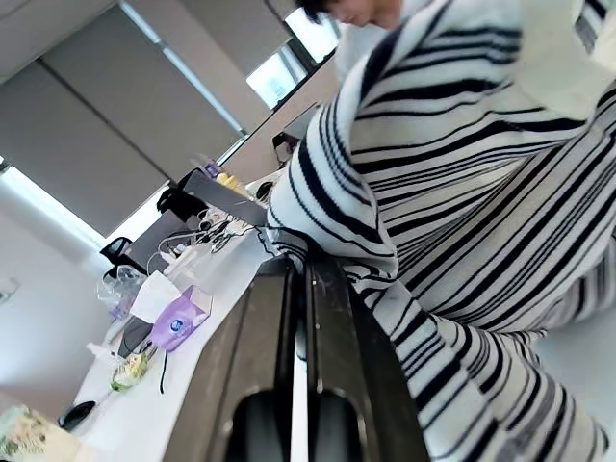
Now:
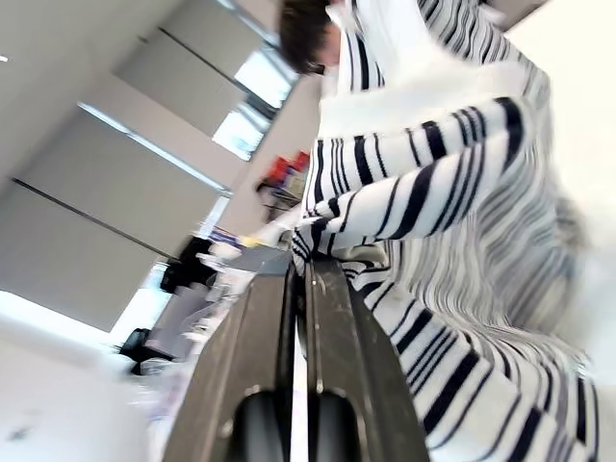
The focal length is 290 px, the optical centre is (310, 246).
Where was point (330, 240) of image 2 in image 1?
moved
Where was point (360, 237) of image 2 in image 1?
moved
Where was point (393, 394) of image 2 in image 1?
on the gripper
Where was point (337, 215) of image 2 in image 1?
moved
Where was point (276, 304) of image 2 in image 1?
on the gripper
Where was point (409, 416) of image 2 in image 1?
on the gripper
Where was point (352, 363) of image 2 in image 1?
on the gripper
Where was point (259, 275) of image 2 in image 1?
on the gripper
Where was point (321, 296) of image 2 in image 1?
on the gripper
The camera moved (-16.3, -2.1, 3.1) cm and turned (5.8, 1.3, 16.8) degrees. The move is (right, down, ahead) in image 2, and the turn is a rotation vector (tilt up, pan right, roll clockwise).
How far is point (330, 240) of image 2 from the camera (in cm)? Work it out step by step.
Match in image 1: it moved, so can't triangulate
Depth ~ 8.8 cm
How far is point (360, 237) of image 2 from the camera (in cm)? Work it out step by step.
Match in image 1: it moved, so can't triangulate
Depth ~ 8.8 cm
